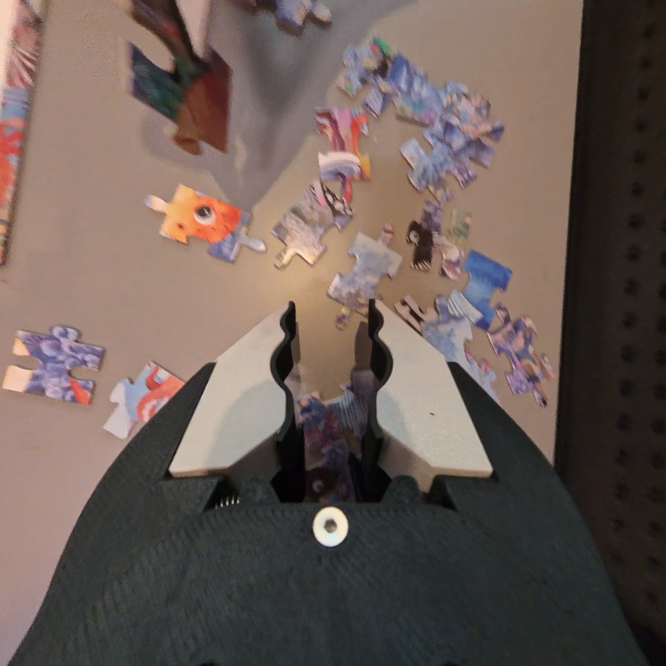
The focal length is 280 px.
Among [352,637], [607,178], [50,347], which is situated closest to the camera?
[352,637]

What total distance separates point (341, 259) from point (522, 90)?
0.592 ft

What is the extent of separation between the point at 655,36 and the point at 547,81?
6.6 cm

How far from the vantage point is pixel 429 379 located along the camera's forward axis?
0.086 metres

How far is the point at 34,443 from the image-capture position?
16.2 centimetres

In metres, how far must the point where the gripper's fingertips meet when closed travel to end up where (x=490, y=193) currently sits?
0.144

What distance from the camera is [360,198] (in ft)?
0.611

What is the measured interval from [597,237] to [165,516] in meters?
0.266

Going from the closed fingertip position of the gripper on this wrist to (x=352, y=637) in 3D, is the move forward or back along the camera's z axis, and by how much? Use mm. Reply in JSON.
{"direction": "back", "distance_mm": 114}

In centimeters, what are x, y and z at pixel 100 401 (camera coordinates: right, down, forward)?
(-13.9, 4.1, 16.6)

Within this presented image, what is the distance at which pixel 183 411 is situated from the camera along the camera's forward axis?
0.249 feet

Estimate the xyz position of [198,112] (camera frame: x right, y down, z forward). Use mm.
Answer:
(-53, -87, 111)

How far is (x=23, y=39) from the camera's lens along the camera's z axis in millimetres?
166

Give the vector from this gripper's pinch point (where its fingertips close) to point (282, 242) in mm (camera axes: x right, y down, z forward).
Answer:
(-32, -43, 28)

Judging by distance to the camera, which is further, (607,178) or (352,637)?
(607,178)

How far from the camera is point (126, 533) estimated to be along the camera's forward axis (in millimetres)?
52

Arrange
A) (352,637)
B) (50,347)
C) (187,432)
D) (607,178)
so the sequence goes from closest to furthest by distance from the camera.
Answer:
(352,637), (187,432), (50,347), (607,178)

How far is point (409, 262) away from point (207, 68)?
14.0 cm

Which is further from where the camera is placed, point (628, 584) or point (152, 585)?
point (628, 584)

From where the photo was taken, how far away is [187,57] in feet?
0.333

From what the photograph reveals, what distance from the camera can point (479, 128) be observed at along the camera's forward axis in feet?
0.639

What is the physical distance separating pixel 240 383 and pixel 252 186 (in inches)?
5.75

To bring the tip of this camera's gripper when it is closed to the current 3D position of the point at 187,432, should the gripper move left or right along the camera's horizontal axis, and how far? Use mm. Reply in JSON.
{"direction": "left", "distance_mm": 36}

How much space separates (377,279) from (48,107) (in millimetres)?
223

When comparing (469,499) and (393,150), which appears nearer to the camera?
(469,499)

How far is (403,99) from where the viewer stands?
0.189 m

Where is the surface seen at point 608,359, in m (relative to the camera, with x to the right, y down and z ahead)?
(0.177, 0.017, 0.179)
